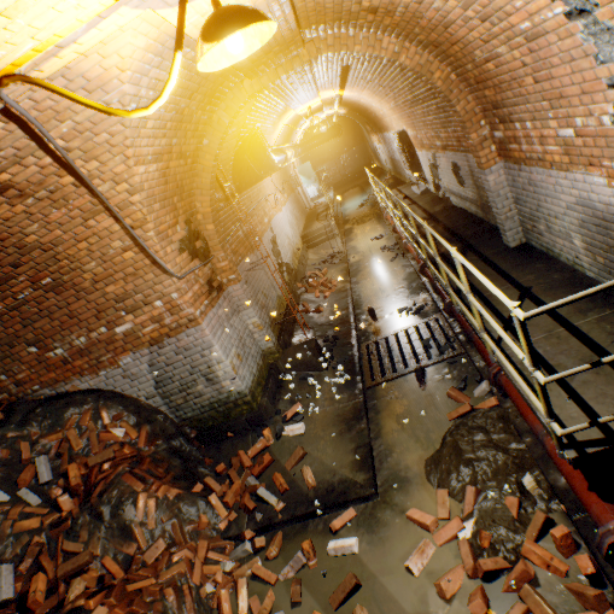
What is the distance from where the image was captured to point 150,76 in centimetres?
321

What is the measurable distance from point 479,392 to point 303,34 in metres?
5.02

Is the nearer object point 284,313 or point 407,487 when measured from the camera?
point 407,487

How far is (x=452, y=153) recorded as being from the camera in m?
7.46

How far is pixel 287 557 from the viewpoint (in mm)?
4258

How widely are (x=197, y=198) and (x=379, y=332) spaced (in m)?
4.16

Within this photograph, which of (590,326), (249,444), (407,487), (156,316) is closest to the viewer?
(590,326)

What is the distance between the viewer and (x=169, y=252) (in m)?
4.91

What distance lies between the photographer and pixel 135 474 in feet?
15.6

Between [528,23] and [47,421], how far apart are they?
22.3 feet

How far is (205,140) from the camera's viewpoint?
5.53 m

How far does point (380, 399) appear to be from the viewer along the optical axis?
5.82 meters

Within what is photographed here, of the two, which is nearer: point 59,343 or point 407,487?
point 407,487

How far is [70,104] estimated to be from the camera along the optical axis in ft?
9.73

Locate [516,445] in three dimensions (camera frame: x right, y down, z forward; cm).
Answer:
(219, 145, 403)

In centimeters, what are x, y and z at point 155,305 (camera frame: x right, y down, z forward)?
(-201, -2, 514)

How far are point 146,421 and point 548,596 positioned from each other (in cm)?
499

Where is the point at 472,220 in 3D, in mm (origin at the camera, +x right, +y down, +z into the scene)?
(3332, -1752, 7711)

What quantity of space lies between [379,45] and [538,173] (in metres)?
2.59

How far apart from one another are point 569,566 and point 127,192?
520 cm

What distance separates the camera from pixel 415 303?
26.0 ft

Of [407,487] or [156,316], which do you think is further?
[156,316]

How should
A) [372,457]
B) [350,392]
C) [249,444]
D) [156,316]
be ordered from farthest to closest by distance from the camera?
[350,392]
[249,444]
[156,316]
[372,457]
